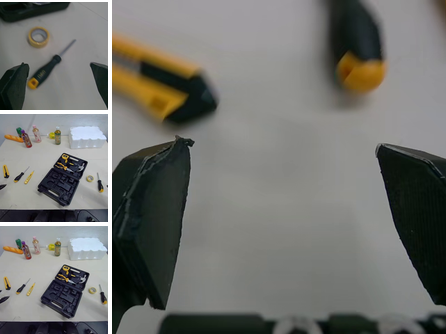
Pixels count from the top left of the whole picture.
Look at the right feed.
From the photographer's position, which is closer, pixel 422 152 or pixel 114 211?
pixel 114 211

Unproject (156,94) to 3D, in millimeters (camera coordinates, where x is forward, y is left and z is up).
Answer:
(163, 75, 44)

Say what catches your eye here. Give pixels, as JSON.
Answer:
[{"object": "knife", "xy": [134, 77]}]

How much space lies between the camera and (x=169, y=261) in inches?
2.83

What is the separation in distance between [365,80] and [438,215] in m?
0.102

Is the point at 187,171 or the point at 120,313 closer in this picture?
the point at 120,313

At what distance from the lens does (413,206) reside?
0.255 ft

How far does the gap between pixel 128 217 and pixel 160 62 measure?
5.64 inches

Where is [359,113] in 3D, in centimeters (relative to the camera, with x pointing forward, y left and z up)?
(15.0, -4.4, 2.9)

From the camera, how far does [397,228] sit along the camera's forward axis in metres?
0.088

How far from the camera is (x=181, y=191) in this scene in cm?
8.7

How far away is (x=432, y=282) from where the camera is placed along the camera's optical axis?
71mm

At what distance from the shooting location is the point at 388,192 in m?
0.093

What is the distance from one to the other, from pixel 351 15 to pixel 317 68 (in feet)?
0.122

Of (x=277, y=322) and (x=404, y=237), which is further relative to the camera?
(x=404, y=237)

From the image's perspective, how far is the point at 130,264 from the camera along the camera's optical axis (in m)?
0.055

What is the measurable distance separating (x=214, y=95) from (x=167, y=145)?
89 mm

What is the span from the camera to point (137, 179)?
0.200 feet
